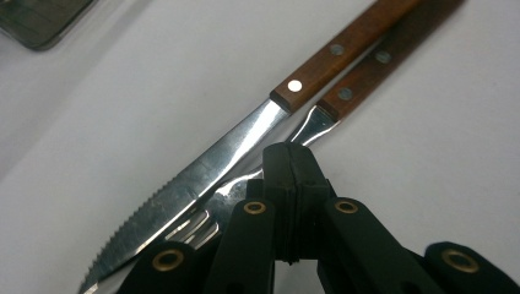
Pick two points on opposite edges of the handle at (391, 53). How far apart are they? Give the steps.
True size ≈ 1.2 cm
Endpoints: (381, 43), (400, 62)
Size in the image = √((400 - 381)² + (62 - 43)²) = 27 px
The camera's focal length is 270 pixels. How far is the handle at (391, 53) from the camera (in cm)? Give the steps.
Distance from the camera = focal length × true size / size in the image = 270 × 1.2 / 27 = 12.0 cm
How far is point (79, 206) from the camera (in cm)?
11.5
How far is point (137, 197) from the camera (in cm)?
11.4
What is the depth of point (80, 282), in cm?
10.5
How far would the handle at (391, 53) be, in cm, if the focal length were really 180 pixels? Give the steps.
Distance from the camera = focal length × true size / size in the image = 180 × 1.2 / 27 = 8.0 cm
